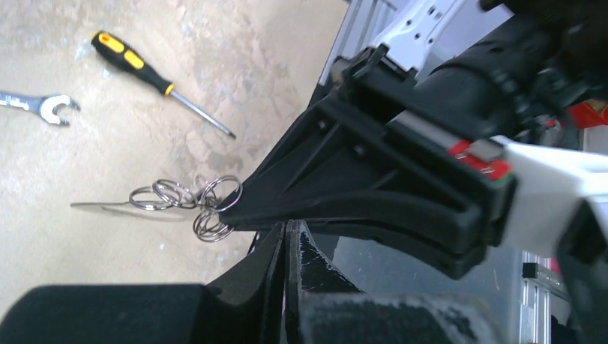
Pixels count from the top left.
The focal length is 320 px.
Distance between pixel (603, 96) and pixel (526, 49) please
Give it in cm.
Around 3.7 centimeters.
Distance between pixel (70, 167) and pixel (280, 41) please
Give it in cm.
Around 34.2 centimeters.
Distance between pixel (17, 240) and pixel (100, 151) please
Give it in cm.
Around 11.5 centimeters.
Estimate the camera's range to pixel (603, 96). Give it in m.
Around 0.134 meters.
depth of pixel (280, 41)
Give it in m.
Around 0.518 meters.
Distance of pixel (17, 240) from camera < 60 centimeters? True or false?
True.
